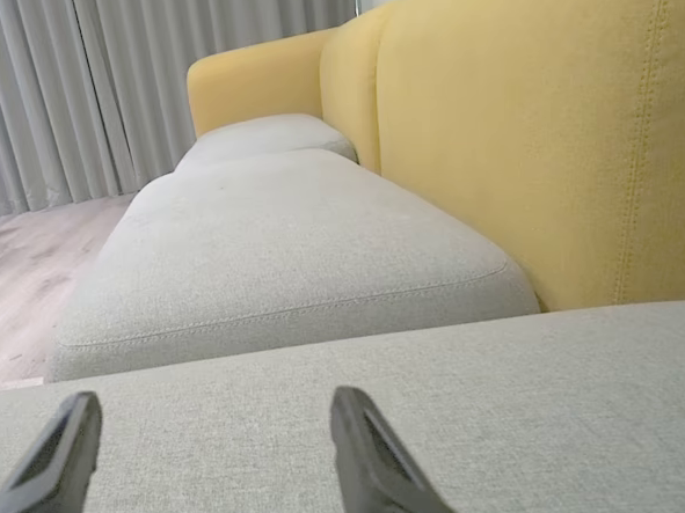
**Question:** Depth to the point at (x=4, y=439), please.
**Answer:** 31.7 cm or so.

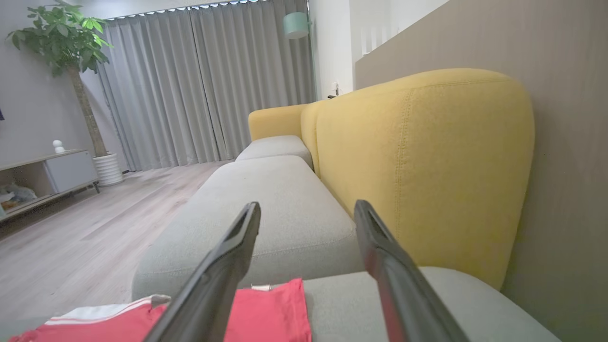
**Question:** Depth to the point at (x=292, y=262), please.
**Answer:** 52.9 cm or so.

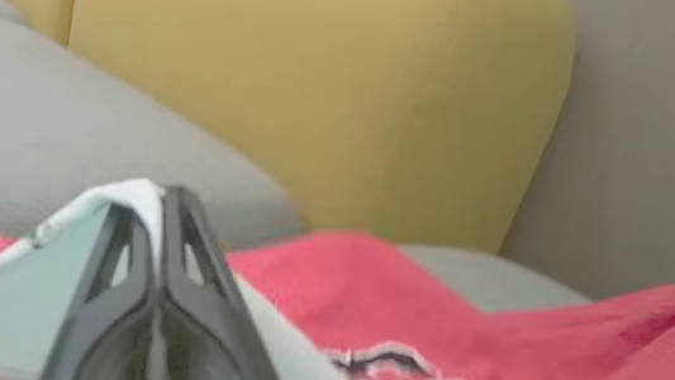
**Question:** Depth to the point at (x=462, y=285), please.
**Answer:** 59.6 cm or so.

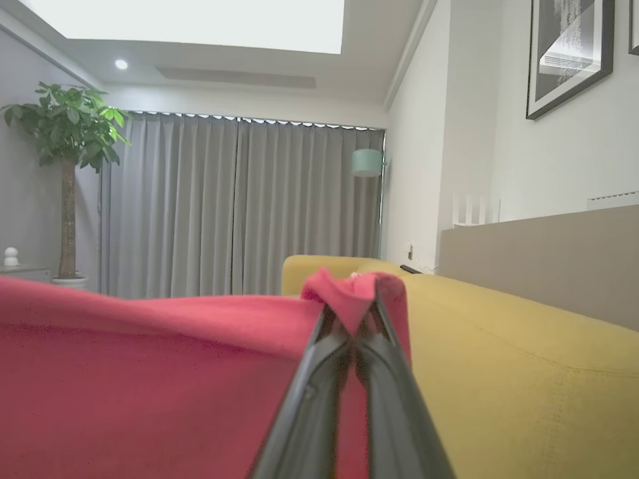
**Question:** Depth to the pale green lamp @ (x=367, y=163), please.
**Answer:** 294.2 cm or so.

